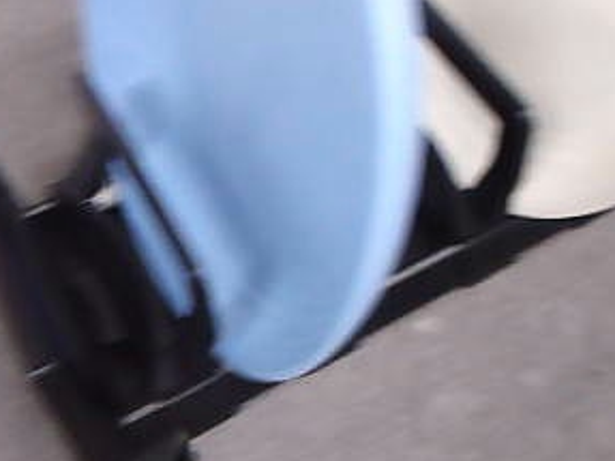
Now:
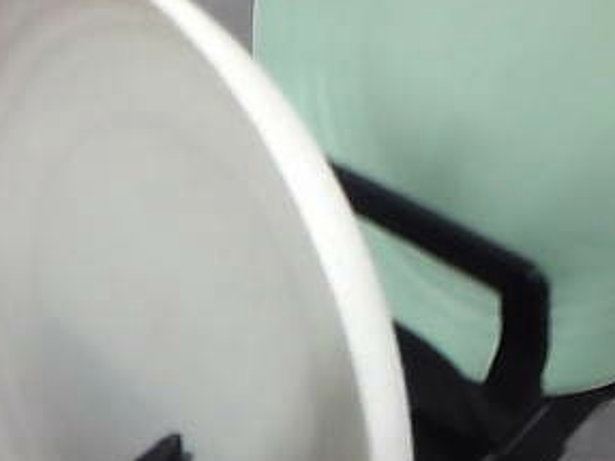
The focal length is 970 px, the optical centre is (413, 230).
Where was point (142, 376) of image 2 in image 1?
out of view
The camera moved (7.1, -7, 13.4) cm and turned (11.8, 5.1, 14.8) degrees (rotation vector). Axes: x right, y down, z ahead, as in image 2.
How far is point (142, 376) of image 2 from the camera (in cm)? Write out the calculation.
Match in image 1: out of view, so can't triangulate
Estimated depth ≈ 25.6 cm
